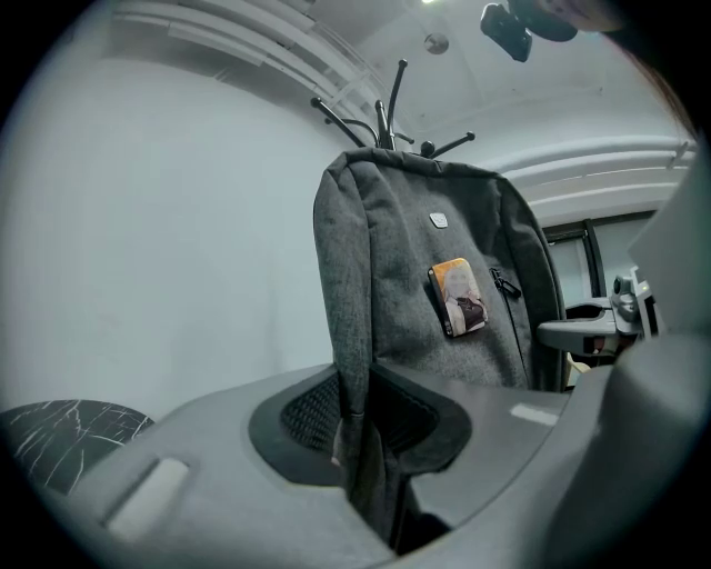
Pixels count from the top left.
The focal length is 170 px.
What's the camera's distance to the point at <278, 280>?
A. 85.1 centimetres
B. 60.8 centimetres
A.
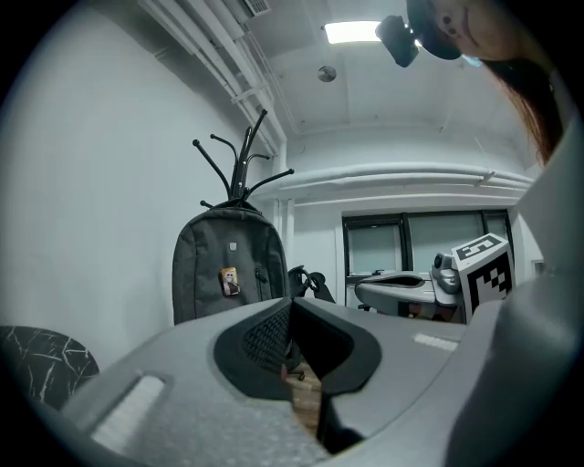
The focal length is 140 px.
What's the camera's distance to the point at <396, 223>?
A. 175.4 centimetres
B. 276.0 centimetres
A.
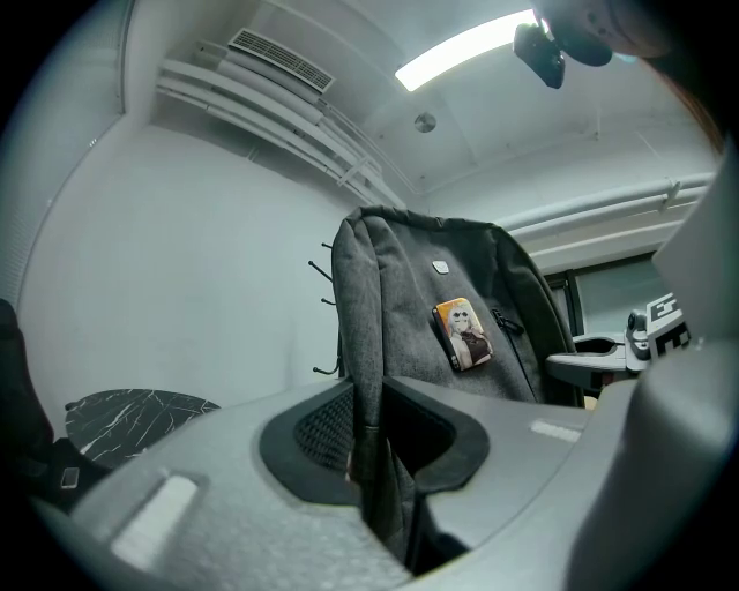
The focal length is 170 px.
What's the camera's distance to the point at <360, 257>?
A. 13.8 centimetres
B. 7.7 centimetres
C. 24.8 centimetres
A.
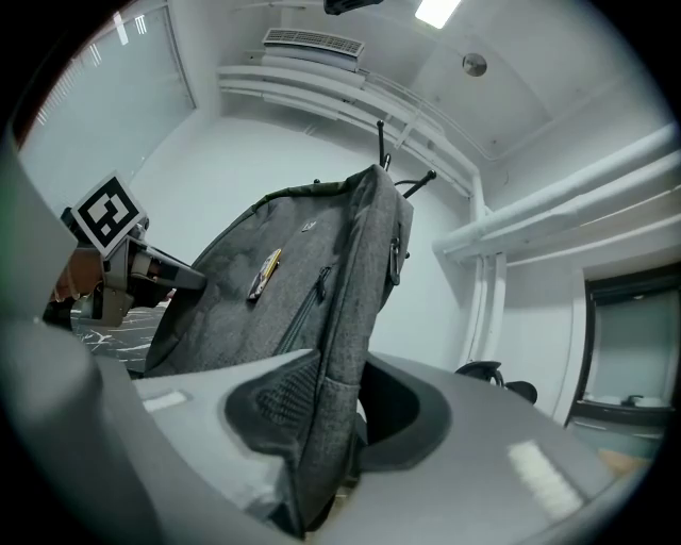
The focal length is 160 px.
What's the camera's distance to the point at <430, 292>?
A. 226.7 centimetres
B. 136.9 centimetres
B.
